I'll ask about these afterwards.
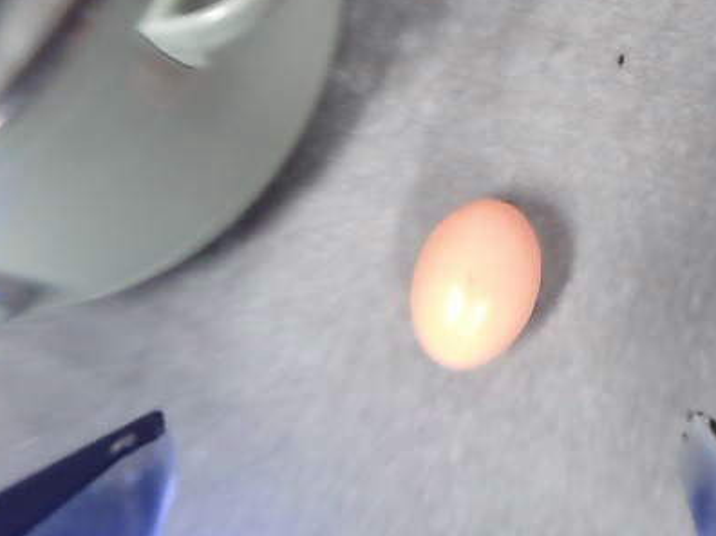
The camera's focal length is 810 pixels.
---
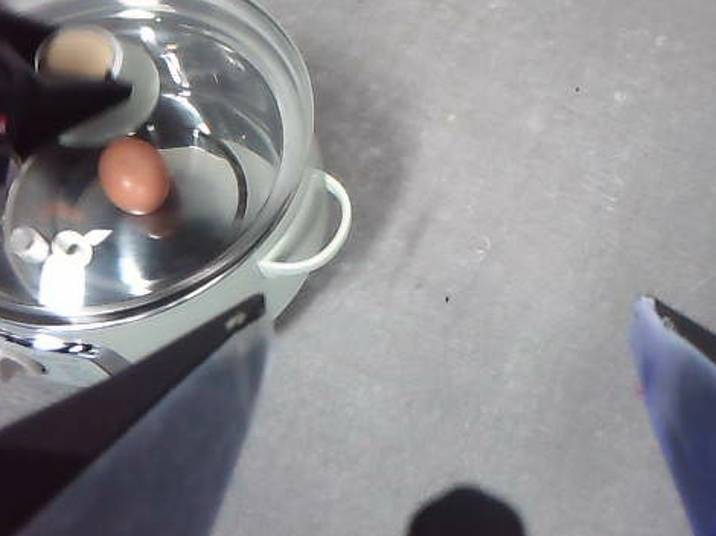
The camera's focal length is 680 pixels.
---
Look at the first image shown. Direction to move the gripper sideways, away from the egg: left.
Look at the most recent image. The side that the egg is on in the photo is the left.
